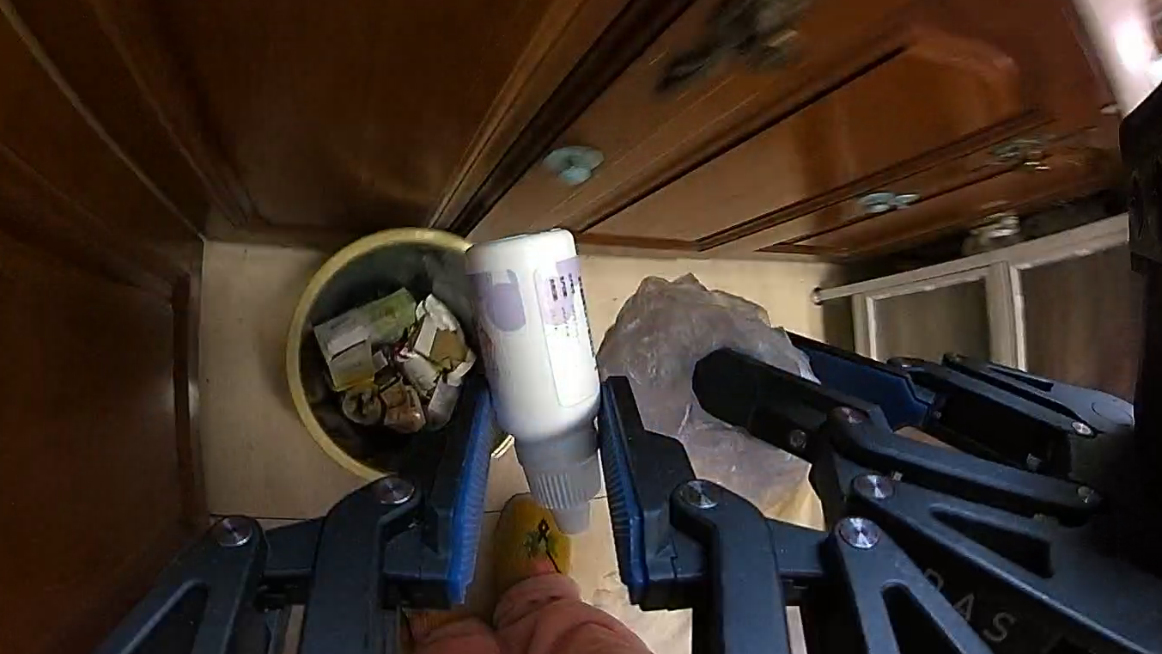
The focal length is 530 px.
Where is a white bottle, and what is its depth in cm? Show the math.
Position in the image: (536, 332)
Endpoints: (493, 395), (599, 376)
Apparent span = √((599 − 493)² + (395 − 376)²) = 108 px
True span ≈ 2.4 cm
Distance = focal length × true span ÷ apparent span = 530 × 2.4 ÷ 108 = 11.8 cm
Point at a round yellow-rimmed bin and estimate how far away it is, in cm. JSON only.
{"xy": [321, 297], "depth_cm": 47.3}
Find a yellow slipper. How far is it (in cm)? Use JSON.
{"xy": [536, 538], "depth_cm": 66.3}
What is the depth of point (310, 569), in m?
0.064
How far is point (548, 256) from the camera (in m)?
0.109
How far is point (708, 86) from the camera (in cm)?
26.2
